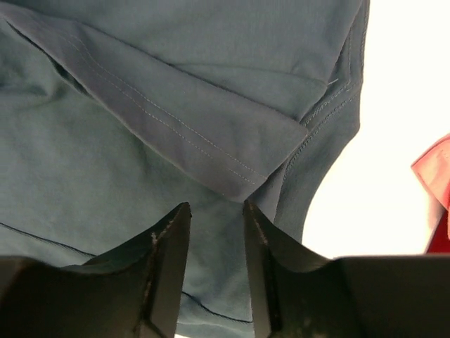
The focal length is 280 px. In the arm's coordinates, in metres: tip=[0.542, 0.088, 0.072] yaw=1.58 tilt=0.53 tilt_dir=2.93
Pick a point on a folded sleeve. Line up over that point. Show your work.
Folded sleeve: pixel (189, 126)
Where the gripper would land: (213, 193)
Offset right in the image ≈ -0.012 m
Offset up in the image ≈ 0.040 m
Image right, in the arm's axes = (cos(yaw), sin(yaw)) = (cos(1.58), sin(1.58)) = (-0.009, 1.000)
Image up, in the arm's axes = (-sin(yaw), cos(yaw)) = (-1.000, -0.009)
Move = offset right × image right + offset up × image up = -0.012 × (-0.009, 1.000) + 0.040 × (-1.000, -0.009) = (-0.040, -0.012) m
Goal = tip + move = (0.542, 0.088) + (-0.040, -0.012) = (0.502, 0.076) m
Length of the move = √((-0.040)² + (-0.012)²) = 0.042 m
Lined up to begin with (within 0.02 m)? 0.042 ≥ 0.02, so no
